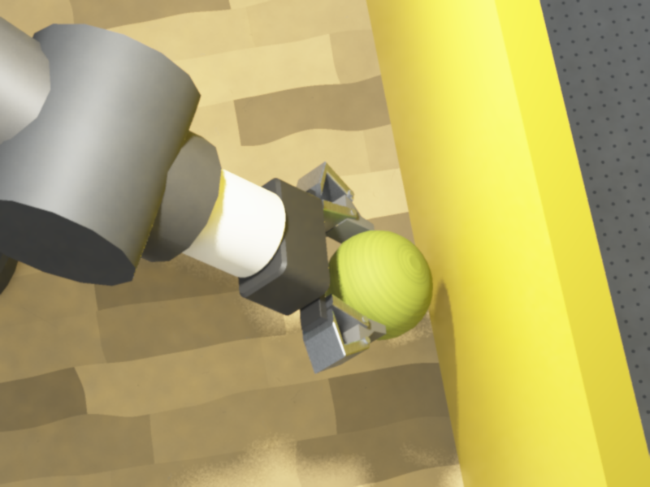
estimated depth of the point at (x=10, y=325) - 140 cm
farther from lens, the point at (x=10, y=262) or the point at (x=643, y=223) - The point at (x=643, y=223)
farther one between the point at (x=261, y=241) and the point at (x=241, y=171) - The point at (x=241, y=171)
